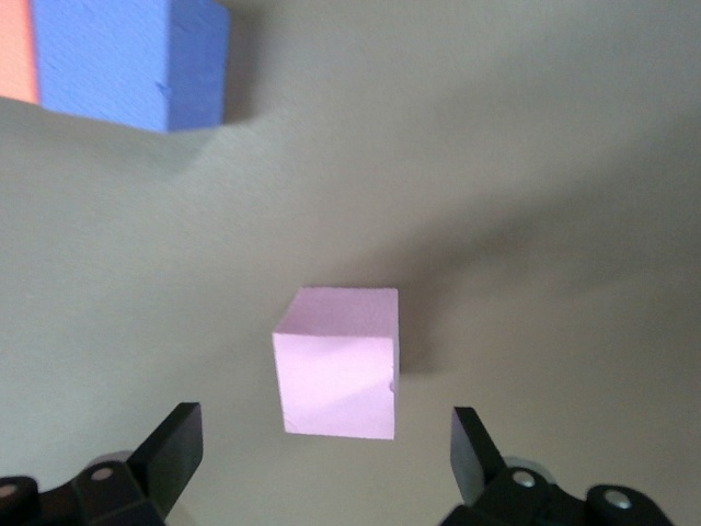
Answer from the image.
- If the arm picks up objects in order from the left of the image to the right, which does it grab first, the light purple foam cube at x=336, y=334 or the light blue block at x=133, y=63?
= the light blue block
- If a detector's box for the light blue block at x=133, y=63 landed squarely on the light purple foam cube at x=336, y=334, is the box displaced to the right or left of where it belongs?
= right
